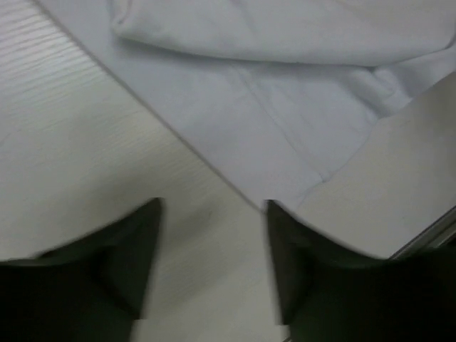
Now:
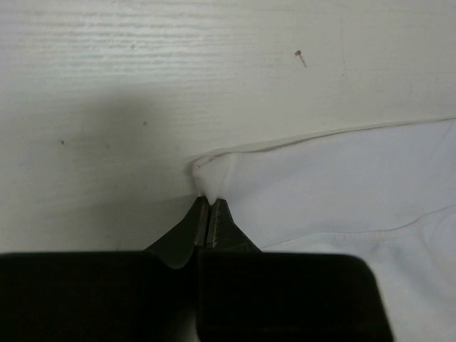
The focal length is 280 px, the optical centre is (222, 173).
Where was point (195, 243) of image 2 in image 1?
on the gripper
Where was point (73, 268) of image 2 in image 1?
on the gripper
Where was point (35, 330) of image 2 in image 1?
on the gripper
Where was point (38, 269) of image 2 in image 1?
on the gripper
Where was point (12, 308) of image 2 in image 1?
on the gripper
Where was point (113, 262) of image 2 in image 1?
on the gripper
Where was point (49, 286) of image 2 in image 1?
on the gripper
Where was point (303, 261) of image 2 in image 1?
on the gripper
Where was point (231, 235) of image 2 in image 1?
on the gripper
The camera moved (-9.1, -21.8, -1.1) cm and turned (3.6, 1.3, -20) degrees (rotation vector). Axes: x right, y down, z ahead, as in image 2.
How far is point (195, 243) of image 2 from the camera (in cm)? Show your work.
Same point in image 1: it moves with the camera, so can't triangulate
Depth ≈ 8.6 cm
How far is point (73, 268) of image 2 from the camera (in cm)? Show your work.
Same point in image 1: it moves with the camera, so can't triangulate
Depth ≈ 3.3 cm
